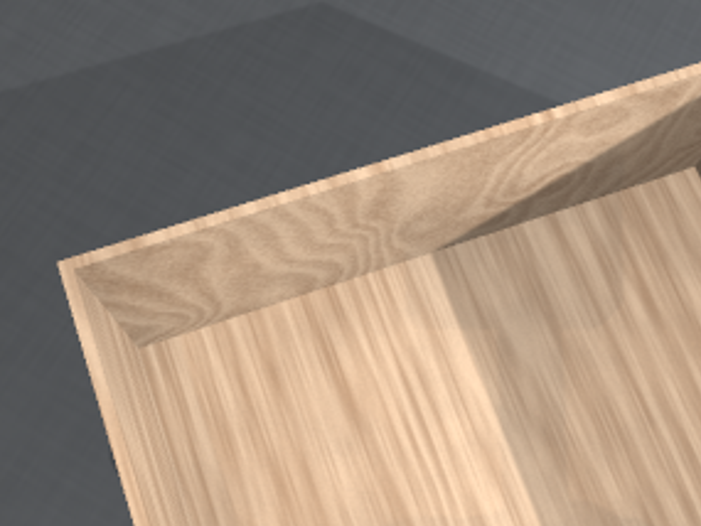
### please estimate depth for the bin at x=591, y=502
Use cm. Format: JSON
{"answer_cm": 25.1}

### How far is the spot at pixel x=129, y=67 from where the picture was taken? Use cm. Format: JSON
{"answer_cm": 31.2}

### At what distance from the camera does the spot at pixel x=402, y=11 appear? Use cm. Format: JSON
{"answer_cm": 31.9}

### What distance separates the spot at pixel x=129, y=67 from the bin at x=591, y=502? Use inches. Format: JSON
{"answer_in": 7.9}

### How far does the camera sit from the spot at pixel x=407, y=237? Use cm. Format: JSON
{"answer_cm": 26.3}

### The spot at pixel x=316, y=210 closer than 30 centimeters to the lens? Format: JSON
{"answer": true}

